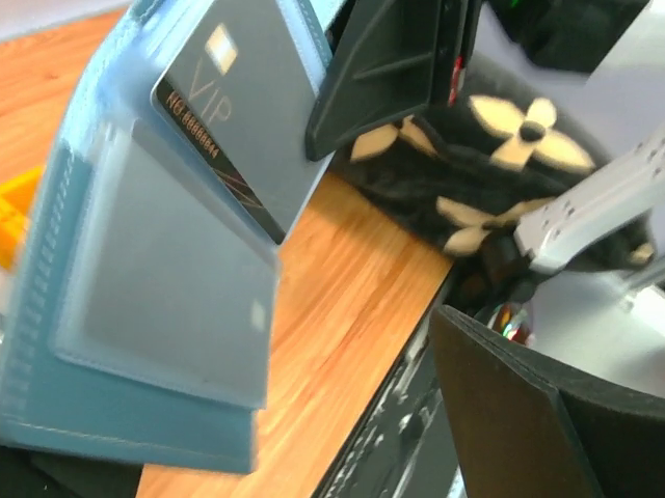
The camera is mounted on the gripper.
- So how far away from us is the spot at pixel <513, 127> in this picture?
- I'd say 569 millimeters.
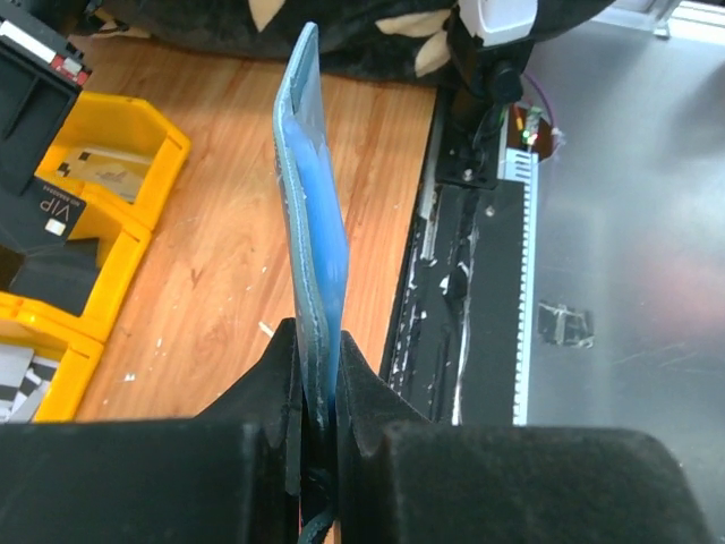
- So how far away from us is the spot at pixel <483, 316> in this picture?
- I'd say 502 millimeters.
